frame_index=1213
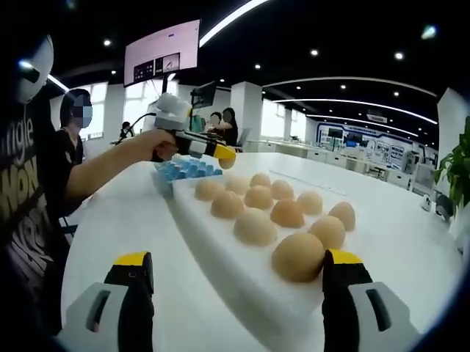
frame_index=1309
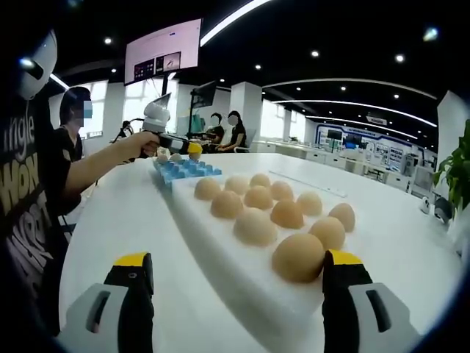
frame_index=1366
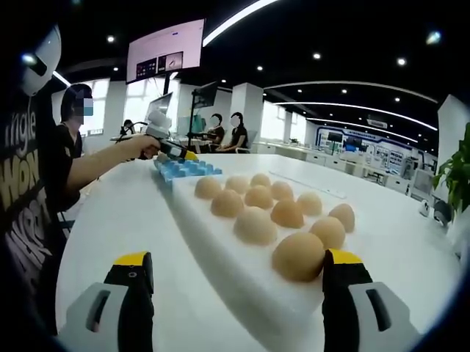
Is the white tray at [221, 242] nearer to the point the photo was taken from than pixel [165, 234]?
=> yep
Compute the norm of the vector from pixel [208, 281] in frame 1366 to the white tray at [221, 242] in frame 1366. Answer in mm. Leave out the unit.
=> 40
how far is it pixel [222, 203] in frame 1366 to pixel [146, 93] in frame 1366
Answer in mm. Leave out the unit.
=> 4925
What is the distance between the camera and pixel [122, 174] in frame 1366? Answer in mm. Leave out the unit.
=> 379
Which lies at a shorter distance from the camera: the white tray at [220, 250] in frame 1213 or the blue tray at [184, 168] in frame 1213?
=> white tray
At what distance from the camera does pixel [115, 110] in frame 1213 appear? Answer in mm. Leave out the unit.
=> 2968
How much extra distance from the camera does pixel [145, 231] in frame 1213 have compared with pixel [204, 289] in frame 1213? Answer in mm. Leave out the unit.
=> 66
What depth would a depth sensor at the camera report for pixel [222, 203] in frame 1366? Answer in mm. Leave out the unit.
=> 172
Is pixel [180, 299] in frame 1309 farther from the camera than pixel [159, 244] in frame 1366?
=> nope
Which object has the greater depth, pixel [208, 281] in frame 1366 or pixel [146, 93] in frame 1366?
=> pixel [146, 93] in frame 1366
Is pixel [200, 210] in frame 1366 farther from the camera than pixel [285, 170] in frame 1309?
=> nope
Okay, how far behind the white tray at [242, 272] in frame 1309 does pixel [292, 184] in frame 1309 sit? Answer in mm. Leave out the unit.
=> 340
